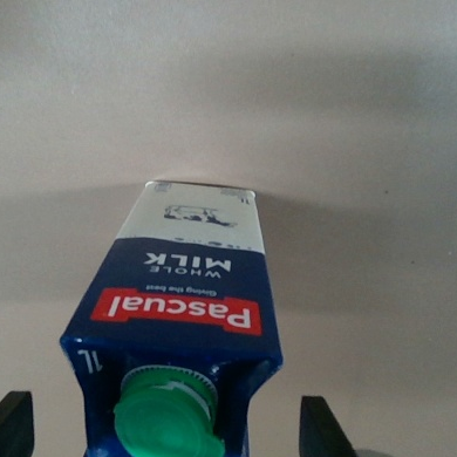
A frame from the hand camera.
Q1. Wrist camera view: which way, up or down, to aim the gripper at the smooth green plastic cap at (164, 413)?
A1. up

